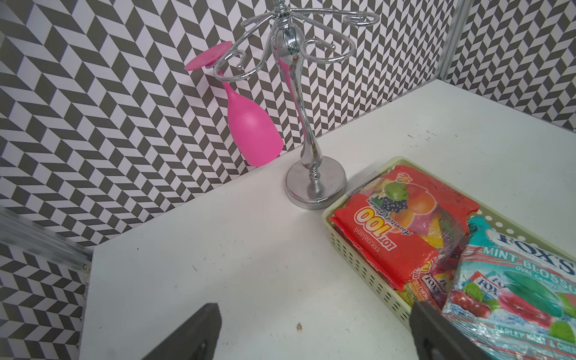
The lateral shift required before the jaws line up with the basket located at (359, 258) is 8.0 centimeters to the right.
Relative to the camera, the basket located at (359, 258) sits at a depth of 30.2 centimeters.
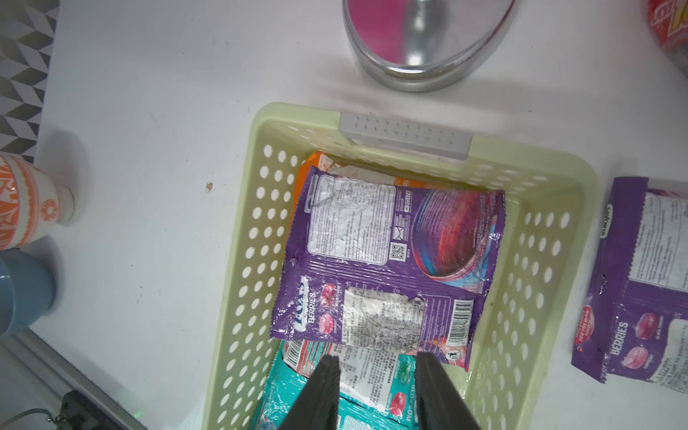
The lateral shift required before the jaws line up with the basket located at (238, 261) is 9.2 centimeters to the left.
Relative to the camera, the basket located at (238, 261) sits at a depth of 17.9 centimeters.
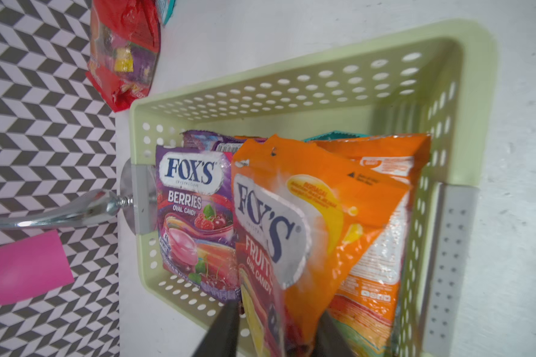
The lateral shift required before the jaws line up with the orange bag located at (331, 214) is 2.7 centimeters to the right.
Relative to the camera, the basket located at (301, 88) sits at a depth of 15.3 centimeters.
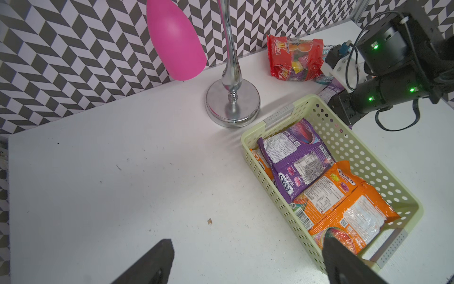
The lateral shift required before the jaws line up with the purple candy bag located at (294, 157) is 11.4 centimeters to the right.
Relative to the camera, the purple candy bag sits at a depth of 33.6 centimeters.
